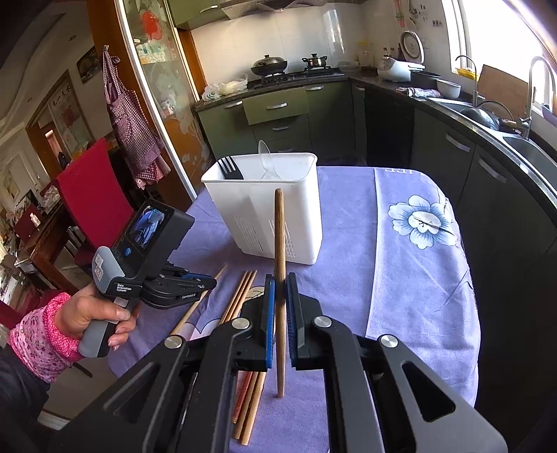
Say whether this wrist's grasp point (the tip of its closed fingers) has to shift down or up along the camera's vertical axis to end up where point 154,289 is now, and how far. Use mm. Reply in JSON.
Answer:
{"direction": "down", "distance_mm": 24}

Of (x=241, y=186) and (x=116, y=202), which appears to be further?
(x=116, y=202)

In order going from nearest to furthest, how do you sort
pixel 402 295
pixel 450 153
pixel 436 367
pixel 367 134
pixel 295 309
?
pixel 295 309
pixel 436 367
pixel 402 295
pixel 450 153
pixel 367 134

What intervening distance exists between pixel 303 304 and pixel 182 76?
1929mm

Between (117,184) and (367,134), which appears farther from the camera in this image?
(367,134)

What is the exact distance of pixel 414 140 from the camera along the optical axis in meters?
0.809

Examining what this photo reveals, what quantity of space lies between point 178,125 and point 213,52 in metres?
1.063

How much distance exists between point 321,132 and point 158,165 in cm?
131.6

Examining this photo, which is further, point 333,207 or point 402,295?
point 333,207

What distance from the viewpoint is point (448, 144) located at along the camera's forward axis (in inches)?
22.12

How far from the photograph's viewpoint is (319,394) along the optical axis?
0.632 feet

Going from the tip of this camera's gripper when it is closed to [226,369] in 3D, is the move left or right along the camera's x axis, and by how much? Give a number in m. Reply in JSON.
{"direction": "left", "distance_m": 0.017}

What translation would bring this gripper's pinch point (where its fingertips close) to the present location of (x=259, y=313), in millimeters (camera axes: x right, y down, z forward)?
(-9, 1, -37)

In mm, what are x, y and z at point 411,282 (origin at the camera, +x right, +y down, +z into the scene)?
(196, 76, 262)

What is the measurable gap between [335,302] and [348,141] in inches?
71.29

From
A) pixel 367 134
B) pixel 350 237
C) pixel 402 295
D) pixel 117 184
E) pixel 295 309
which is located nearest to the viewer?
pixel 295 309

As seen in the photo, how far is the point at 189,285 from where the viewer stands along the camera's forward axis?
0.237 meters

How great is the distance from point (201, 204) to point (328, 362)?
51.4cm

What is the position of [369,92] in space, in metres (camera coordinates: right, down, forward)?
(0.605, -0.892, 1.090)

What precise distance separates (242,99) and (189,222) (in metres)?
1.606

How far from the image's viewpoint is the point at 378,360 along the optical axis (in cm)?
6.2

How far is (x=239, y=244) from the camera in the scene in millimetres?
356

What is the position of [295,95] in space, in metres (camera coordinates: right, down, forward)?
(0.135, -0.995, 1.364)

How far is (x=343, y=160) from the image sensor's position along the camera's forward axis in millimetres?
1834

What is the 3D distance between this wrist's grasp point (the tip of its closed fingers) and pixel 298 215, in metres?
0.133

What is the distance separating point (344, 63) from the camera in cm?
157.7

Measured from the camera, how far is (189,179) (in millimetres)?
1390
